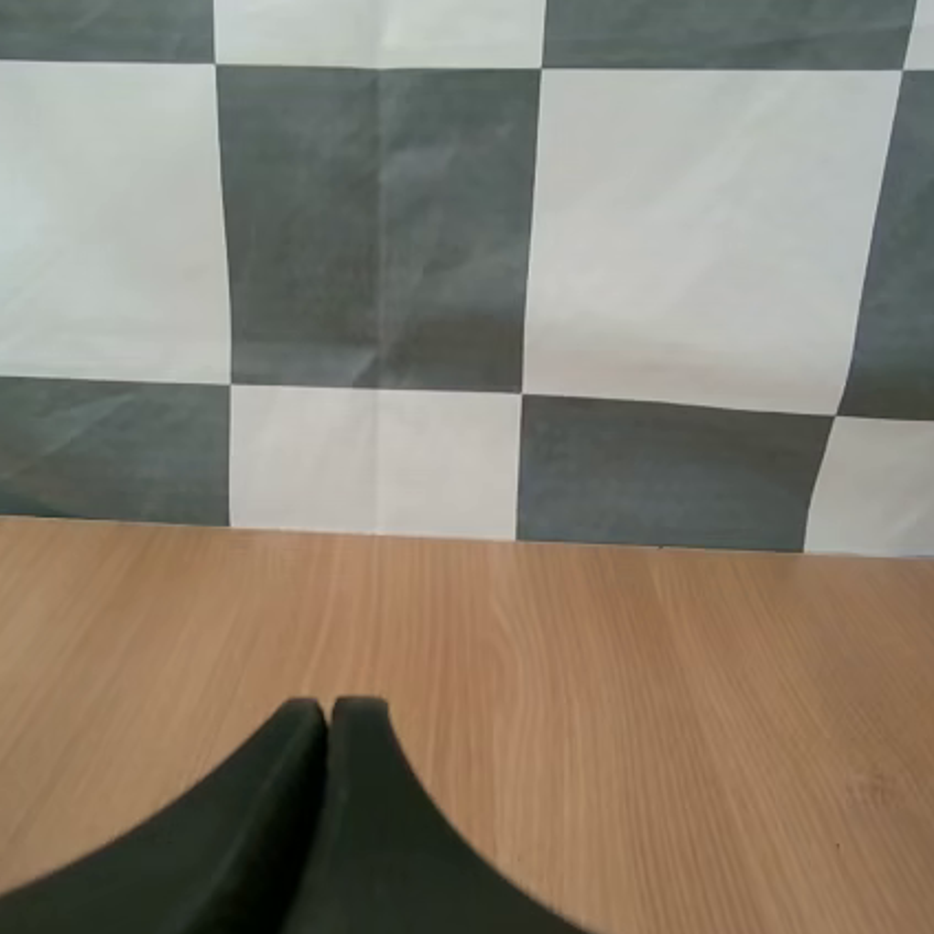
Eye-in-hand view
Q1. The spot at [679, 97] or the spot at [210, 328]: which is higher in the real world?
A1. The spot at [679, 97]

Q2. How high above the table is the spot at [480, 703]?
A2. 0.000 meters

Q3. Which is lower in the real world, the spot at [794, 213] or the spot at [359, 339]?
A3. The spot at [359, 339]

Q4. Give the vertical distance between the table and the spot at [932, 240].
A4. 0.159 meters

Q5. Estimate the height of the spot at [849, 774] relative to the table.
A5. 0.000 meters

